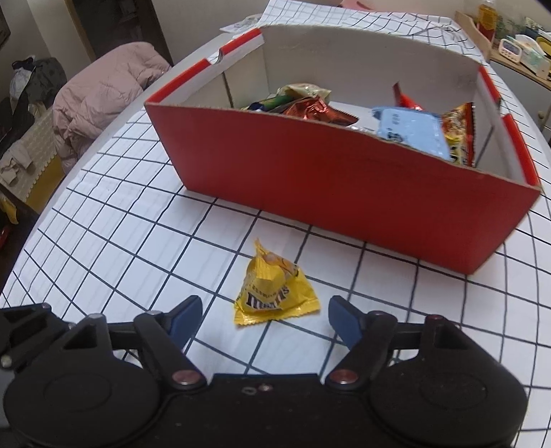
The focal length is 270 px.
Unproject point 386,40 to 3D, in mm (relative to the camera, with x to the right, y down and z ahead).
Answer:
(127, -210, 232)

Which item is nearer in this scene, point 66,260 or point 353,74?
point 66,260

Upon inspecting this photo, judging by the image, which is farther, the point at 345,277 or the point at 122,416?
the point at 345,277

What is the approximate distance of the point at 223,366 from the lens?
0.164m

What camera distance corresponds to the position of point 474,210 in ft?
0.400

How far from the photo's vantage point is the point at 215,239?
0.226 metres

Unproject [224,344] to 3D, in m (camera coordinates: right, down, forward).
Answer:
(-0.036, 0.085, 0.174)

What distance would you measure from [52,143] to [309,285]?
1894 millimetres

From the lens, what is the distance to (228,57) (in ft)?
0.793

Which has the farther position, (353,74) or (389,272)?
(353,74)

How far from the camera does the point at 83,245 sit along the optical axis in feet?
0.795

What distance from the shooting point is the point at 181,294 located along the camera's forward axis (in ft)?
0.654

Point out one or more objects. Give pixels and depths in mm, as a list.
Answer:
- yellow packet [275,293]: 162 mm
- red box [344,180]: 157 mm

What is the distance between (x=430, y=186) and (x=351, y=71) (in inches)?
9.08

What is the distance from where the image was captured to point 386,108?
0.599 ft

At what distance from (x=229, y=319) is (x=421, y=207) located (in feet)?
0.494

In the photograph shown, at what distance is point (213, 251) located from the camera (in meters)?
0.219

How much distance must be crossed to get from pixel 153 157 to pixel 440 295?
34.4 centimetres
